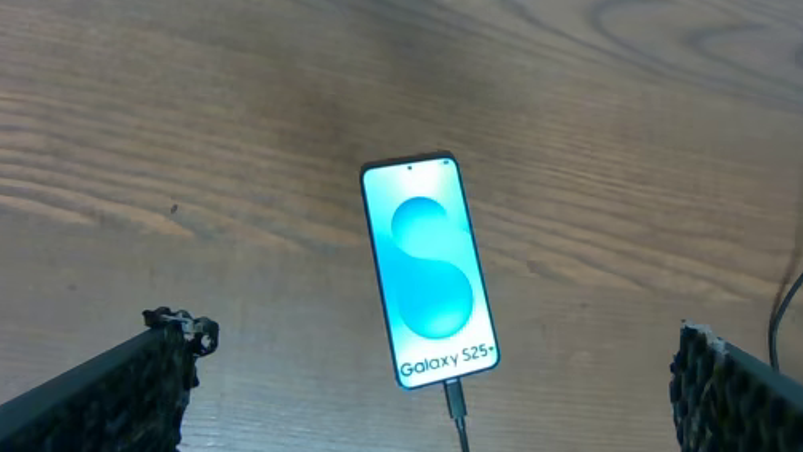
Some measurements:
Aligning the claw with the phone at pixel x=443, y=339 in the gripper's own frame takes 0.1 centimeters to the right and 19.0 centimeters down.
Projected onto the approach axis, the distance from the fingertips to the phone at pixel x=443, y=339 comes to 20.6 centimeters.
